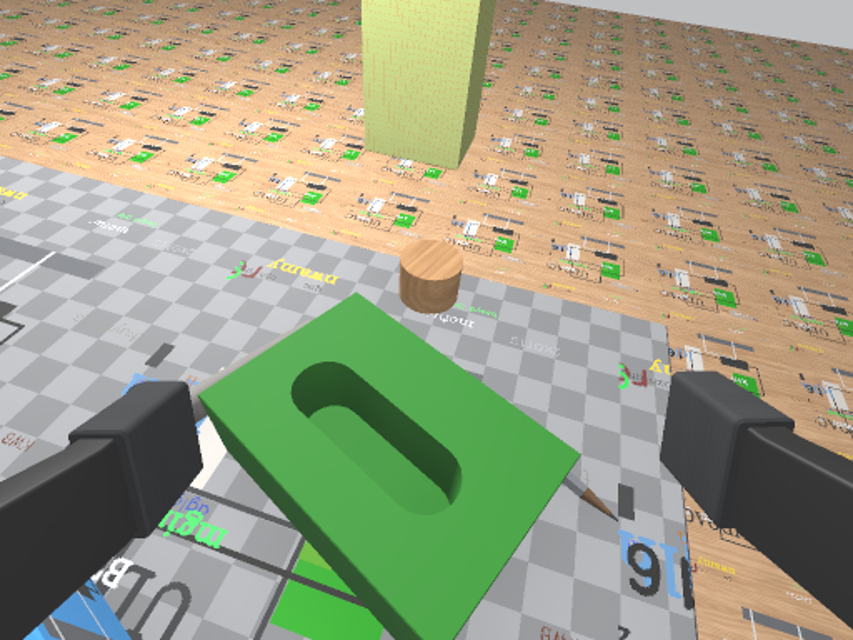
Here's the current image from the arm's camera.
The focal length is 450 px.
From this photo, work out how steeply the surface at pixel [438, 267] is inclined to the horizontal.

~0°

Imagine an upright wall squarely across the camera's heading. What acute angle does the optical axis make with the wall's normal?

~47°

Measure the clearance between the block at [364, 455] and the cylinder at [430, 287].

~5.1 centimetres

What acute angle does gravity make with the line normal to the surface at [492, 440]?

~0°

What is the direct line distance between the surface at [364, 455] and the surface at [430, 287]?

~11.9 centimetres

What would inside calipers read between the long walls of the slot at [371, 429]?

~3.1 centimetres

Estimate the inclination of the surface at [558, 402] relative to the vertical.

~90°

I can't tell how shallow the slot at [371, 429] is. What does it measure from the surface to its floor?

~3.9 centimetres

